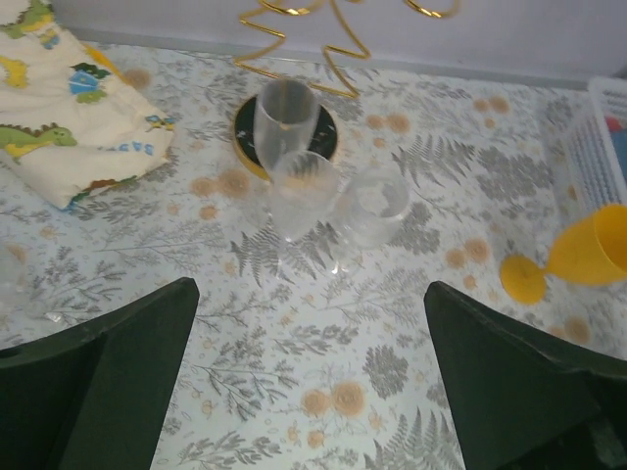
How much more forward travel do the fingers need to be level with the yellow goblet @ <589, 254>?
17.1 cm
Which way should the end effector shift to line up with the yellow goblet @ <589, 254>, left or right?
Right
